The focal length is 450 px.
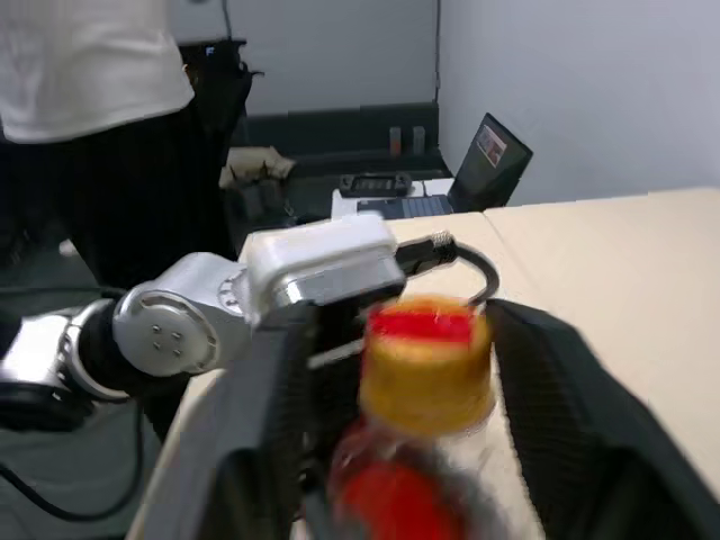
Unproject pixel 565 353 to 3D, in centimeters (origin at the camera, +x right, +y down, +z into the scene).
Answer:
(3.5, 1.4, 7.4)

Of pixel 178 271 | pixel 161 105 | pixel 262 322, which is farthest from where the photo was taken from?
pixel 161 105

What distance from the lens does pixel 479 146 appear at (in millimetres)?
961

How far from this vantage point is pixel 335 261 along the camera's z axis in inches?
5.62

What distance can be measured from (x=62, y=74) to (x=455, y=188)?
30.97 inches

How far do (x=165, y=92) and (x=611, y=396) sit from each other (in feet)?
3.118

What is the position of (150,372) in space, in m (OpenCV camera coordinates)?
(-0.117, 0.059, 0.254)

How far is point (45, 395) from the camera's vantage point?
255 mm

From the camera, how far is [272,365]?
0.073 meters

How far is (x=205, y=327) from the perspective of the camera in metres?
0.239

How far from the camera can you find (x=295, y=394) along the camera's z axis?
75mm

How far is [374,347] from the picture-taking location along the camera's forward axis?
101 millimetres

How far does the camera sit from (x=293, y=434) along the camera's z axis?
7.2 cm

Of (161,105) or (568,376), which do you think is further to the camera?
(161,105)

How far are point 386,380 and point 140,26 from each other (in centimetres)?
89.1

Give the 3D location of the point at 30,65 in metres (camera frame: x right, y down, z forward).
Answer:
(-0.502, -0.317, 0.684)

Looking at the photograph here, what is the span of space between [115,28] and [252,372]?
34.22 inches

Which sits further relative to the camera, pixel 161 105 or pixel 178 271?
pixel 161 105

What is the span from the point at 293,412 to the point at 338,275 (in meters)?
0.071

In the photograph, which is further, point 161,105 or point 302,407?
point 161,105

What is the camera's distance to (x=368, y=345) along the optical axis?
105mm

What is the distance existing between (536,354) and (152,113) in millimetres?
880

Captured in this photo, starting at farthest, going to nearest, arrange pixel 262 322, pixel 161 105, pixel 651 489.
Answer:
pixel 161 105, pixel 262 322, pixel 651 489
